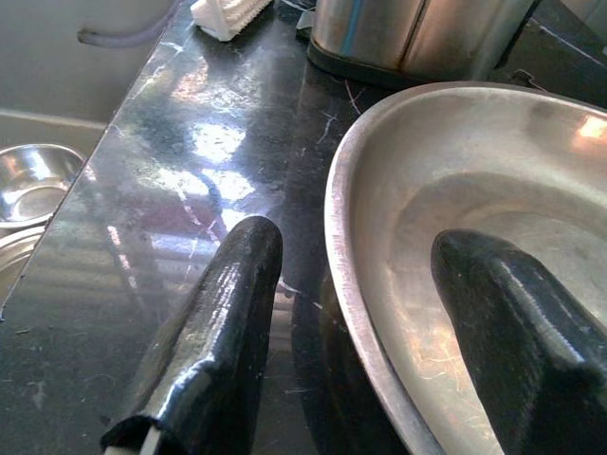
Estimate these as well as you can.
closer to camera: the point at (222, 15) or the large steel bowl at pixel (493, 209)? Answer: The large steel bowl at pixel (493, 209).
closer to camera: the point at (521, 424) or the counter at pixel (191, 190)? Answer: The point at (521, 424).
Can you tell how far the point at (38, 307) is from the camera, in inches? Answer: 4.4 in.
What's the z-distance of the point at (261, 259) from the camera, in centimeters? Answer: 7.8 cm.
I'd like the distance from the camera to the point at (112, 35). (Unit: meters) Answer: 0.394 m.
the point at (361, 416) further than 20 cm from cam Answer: No.
